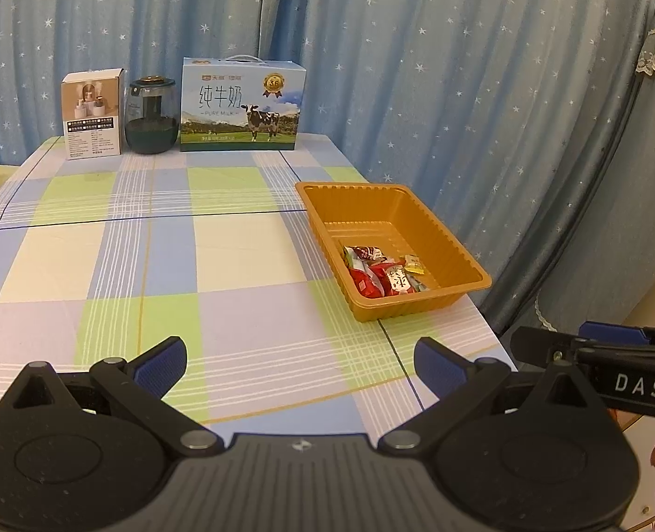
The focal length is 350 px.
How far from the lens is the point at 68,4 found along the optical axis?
606mm

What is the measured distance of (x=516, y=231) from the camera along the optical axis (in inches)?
45.02

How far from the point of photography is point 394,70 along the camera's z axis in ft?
2.901

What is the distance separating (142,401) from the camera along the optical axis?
0.068m

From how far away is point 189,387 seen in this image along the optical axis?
1.043 feet

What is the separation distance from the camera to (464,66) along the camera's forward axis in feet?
2.911

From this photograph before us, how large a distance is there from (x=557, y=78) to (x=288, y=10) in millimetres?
874

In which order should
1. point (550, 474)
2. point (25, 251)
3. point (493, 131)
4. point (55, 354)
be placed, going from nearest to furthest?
point (550, 474)
point (55, 354)
point (25, 251)
point (493, 131)

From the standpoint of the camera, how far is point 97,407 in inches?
3.03

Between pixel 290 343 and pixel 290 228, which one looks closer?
pixel 290 343

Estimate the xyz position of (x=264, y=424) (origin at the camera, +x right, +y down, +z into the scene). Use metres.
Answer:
(-0.059, 0.154, 0.309)

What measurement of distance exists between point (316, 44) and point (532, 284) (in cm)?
126.8

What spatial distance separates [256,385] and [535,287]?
1.421 metres

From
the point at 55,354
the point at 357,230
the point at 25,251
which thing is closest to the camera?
the point at 55,354

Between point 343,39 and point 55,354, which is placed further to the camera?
point 343,39

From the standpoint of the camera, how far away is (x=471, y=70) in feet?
2.933

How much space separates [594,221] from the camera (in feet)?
3.133

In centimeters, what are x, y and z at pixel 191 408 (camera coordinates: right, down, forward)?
(-13.0, 14.1, 30.1)

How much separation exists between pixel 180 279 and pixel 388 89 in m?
0.822

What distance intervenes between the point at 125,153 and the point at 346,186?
50.3 cm

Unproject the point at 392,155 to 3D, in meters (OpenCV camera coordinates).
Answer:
(0.207, -0.347, 1.050)

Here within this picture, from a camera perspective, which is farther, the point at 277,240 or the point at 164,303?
the point at 277,240

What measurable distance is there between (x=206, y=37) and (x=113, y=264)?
780 mm
